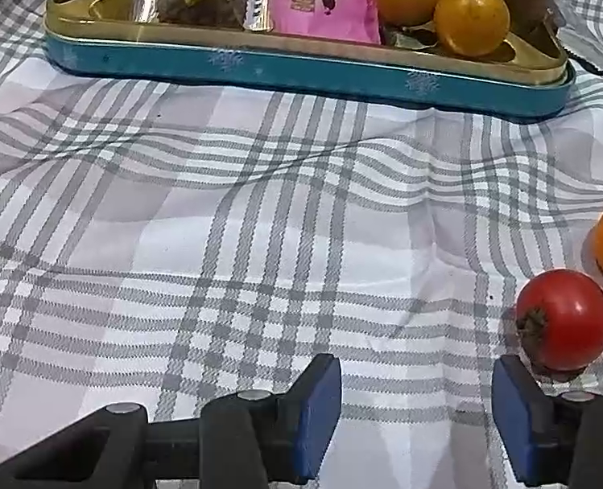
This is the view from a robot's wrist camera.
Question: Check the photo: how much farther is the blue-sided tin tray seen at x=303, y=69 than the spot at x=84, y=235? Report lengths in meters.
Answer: 0.077 m.

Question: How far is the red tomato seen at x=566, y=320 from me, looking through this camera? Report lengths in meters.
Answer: 0.174 m.

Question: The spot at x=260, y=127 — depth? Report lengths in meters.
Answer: 0.281 m.

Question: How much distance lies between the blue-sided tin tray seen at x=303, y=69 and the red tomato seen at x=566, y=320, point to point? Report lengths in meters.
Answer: 0.184 m.

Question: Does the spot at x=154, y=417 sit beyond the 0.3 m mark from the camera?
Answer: No.

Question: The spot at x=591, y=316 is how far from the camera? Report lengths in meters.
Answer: 0.173 m.

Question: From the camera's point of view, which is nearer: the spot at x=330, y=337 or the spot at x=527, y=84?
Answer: The spot at x=330, y=337.

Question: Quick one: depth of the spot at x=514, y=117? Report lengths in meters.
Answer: 0.303 m.

